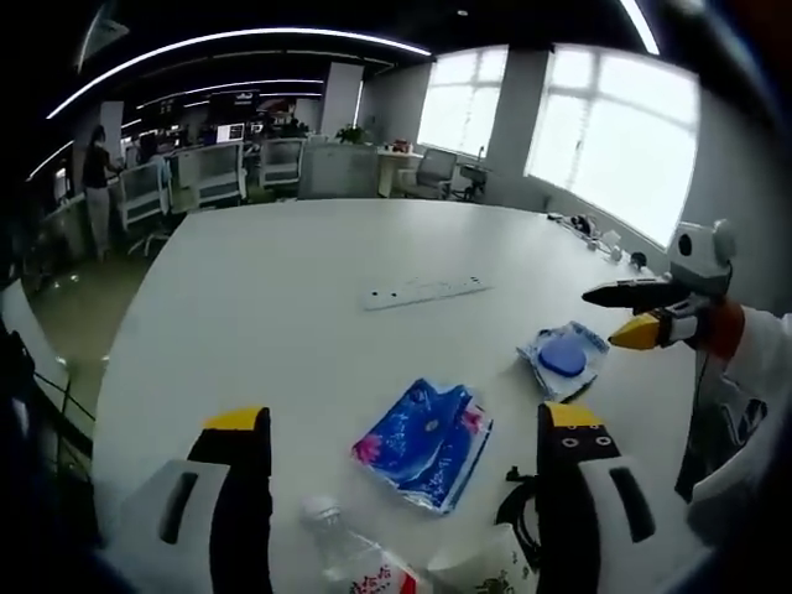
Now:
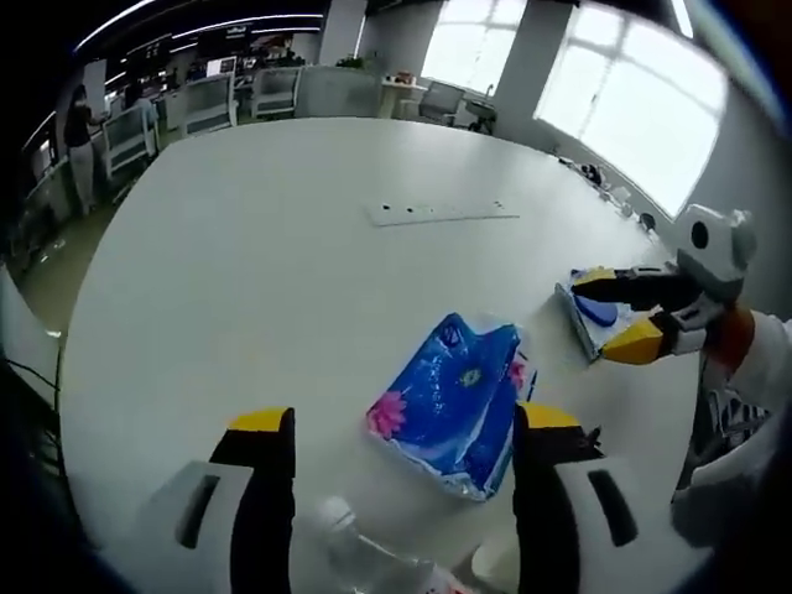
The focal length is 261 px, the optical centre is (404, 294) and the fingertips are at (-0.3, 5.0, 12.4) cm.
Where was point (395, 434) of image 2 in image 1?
[372, 462]
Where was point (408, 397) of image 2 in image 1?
[383, 438]
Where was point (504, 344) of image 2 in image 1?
[455, 401]
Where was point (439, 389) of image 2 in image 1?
[406, 433]
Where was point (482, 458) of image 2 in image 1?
[438, 483]
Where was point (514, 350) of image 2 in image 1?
[464, 406]
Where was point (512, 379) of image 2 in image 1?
[467, 426]
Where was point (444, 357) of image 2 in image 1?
[412, 411]
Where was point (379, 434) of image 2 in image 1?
[359, 462]
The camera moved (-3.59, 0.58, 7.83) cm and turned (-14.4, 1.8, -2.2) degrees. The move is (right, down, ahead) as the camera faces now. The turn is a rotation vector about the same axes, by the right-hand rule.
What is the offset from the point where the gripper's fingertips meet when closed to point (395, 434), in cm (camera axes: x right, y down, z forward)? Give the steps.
In image 1: (372, 462)
Lens distortion: too large to triangulate
Estimated depth: about 15.4 cm
Right of the camera: about -0.5 cm
Down from the camera: about 9.2 cm
Offset = (right, down, depth) - fingertips = (-0.5, 9.2, 15.4) - (-0.3, 5.0, 12.4) = (-0.2, 4.2, 3.0) cm
Between the fingers? no
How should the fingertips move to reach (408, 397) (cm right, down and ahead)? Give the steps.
In image 1: (383, 438)
Lens distortion: too large to triangulate
Estimated depth: about 17.6 cm
Right of the camera: about 0.3 cm
Down from the camera: about 7.4 cm
Offset = (right, down, depth) - fingertips = (0.3, 7.4, 17.6) - (-0.3, 5.0, 12.4) = (0.6, 2.4, 5.2) cm
Between the fingers? no
